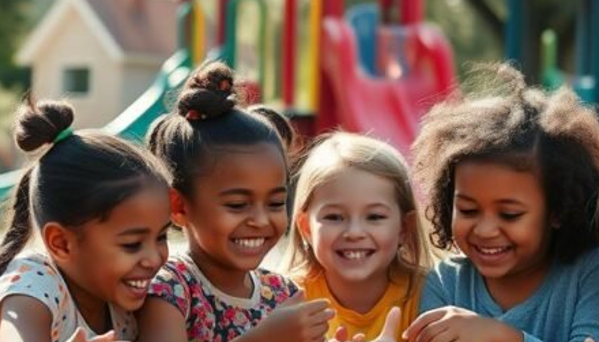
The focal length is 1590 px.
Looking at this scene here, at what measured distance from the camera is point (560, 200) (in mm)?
4034

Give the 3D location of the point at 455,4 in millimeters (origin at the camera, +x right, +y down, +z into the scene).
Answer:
(3209, -3422, 32863)

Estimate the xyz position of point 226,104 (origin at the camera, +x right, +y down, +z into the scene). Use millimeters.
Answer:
(-190, -175, 4236)

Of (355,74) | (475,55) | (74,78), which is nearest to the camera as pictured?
(355,74)

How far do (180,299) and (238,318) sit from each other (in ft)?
0.61

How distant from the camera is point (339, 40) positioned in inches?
577

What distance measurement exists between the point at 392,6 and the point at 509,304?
1207cm

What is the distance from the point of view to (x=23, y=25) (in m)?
44.3

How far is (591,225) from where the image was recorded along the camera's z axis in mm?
4052

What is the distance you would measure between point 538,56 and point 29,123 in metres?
26.3

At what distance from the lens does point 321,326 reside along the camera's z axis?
3.49m

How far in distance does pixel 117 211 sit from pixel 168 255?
27 cm

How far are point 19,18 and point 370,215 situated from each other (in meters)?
40.4

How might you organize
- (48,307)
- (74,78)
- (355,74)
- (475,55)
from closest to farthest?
1. (48,307)
2. (355,74)
3. (475,55)
4. (74,78)

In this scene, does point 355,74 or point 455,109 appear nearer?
point 455,109

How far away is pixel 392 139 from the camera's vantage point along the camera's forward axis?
14.0 m

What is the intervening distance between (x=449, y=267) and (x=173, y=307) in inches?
30.8

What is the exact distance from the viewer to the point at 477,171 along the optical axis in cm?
401

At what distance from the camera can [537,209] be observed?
4003 millimetres

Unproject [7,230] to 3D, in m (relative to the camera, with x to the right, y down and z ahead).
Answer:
(-0.73, 0.15, 4.09)

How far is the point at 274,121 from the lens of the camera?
452 centimetres

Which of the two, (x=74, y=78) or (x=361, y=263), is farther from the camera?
(x=74, y=78)

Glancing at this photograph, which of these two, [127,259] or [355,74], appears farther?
[355,74]
